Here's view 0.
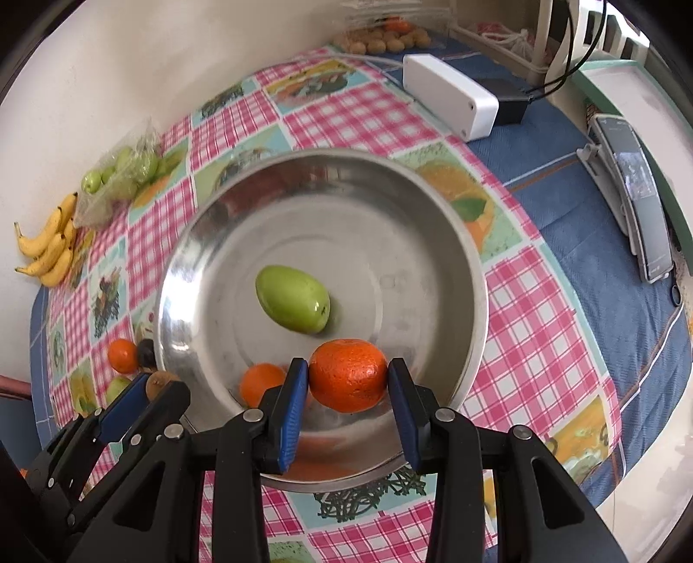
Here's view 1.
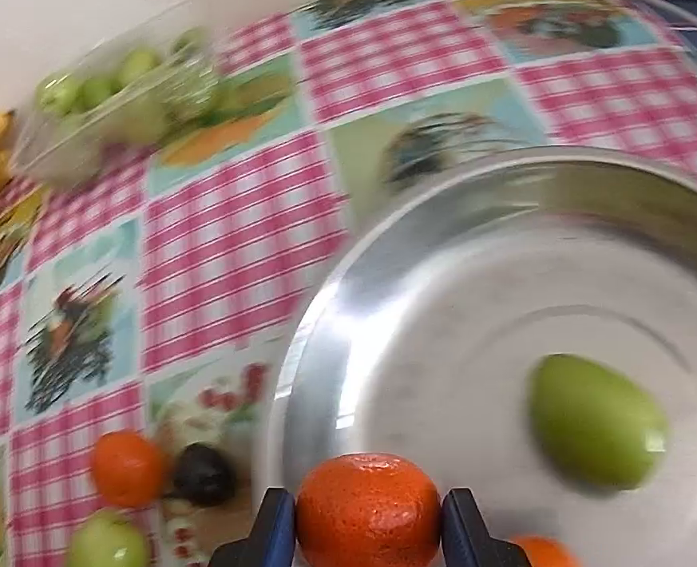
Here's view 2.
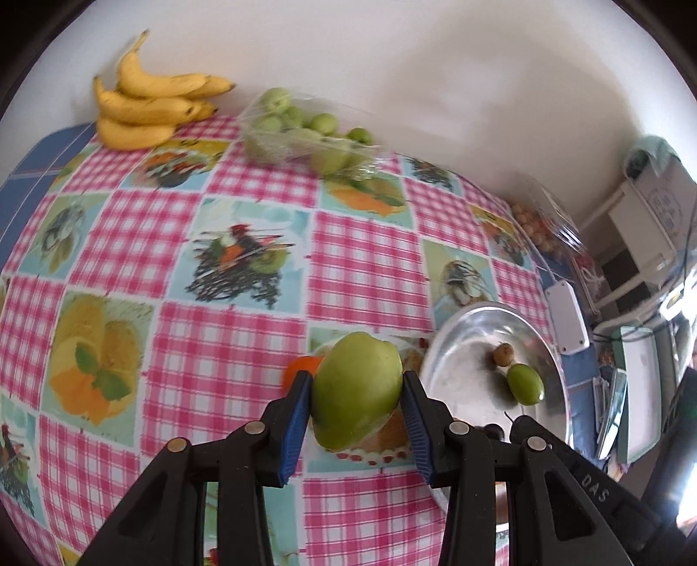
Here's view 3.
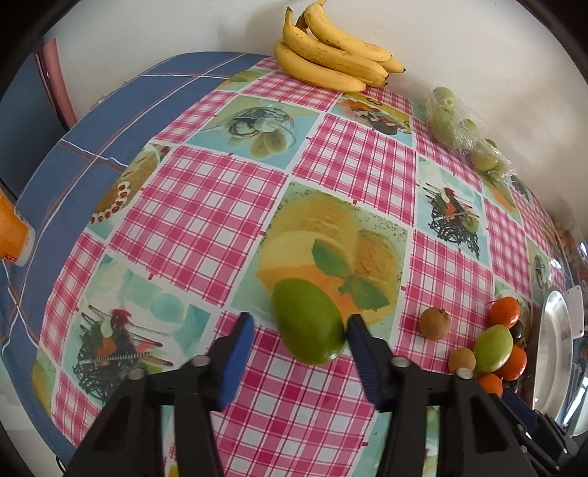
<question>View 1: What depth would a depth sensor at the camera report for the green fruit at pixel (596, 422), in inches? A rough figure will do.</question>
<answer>About 5 inches.</answer>
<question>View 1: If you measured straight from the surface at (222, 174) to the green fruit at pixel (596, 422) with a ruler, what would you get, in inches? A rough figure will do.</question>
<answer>About 10 inches.</answer>
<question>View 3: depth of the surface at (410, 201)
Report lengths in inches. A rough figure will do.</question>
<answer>About 8 inches.</answer>
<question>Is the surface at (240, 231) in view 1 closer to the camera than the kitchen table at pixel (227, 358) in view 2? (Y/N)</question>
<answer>N.</answer>
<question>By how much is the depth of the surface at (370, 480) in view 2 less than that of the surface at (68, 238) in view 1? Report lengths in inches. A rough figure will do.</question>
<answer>6 inches.</answer>
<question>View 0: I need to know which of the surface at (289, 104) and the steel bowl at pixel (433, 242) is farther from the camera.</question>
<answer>The surface at (289, 104).</answer>
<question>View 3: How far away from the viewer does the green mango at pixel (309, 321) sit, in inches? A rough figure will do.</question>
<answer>About 5 inches.</answer>
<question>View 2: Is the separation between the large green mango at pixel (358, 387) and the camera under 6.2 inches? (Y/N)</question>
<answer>Y.</answer>
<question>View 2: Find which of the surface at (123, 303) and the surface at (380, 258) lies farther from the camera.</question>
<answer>The surface at (380, 258).</answer>
